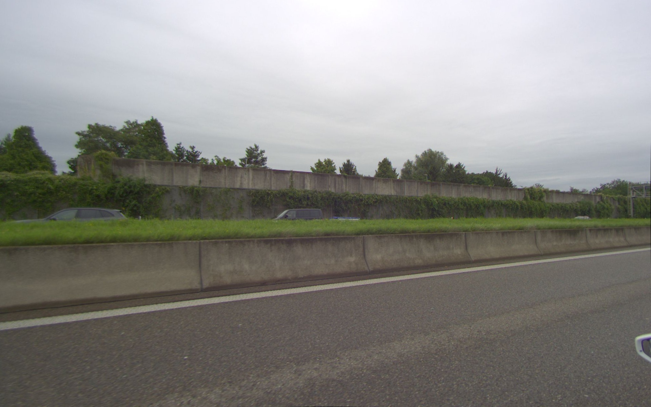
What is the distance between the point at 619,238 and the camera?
1439 centimetres

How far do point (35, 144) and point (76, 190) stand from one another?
7016 millimetres

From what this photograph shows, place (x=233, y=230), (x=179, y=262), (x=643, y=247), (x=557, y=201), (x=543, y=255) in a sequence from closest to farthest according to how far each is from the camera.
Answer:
(x=179, y=262)
(x=233, y=230)
(x=543, y=255)
(x=643, y=247)
(x=557, y=201)

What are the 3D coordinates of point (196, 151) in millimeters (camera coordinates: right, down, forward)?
(-20336, -8042, 51560)

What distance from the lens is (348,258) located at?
7.32 metres

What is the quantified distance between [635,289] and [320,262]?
589 cm

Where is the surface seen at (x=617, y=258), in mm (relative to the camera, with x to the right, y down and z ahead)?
(8707, 1519, 10030)

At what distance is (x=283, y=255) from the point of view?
6.57 m

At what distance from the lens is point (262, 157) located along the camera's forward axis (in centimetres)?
5387

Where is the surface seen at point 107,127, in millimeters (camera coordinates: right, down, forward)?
(-27406, -9334, 41470)

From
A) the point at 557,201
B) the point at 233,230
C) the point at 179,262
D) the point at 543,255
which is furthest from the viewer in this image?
the point at 557,201

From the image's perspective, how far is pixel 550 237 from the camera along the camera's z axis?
11.7 m

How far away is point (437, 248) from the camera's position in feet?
28.6

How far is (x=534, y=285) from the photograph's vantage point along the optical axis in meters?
6.40

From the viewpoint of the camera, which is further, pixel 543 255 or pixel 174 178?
pixel 174 178

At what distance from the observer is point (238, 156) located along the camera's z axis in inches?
2078

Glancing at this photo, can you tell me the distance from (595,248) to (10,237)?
1620 cm

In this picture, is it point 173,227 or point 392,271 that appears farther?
point 392,271

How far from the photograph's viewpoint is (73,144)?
42.9m

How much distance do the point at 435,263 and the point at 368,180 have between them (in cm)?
3625

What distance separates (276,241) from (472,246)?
19.3 ft

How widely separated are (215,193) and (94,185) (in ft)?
33.0
